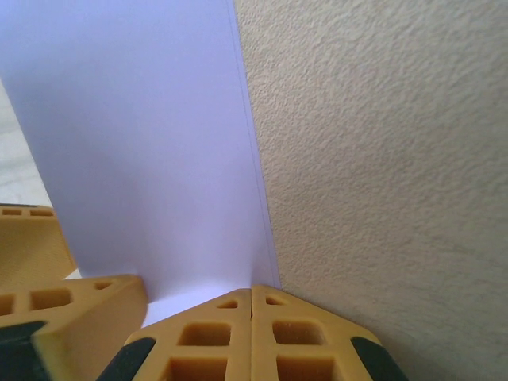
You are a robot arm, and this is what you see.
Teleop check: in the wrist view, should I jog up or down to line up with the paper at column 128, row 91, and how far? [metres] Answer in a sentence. Measured in the wrist cam image, the paper's vertical distance from the end effector's aim line is 0.058 m up.
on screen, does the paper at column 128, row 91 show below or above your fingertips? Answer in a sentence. The paper at column 128, row 91 appears above the fingertips in the frame.
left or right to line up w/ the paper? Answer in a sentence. From the hand's current position, the paper is to the left.
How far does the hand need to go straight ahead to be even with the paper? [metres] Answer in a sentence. The gripper's remaining advance to be level with the paper is 0.020 m.
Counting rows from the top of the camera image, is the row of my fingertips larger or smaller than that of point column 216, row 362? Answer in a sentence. The row number is smaller for the fingertips.
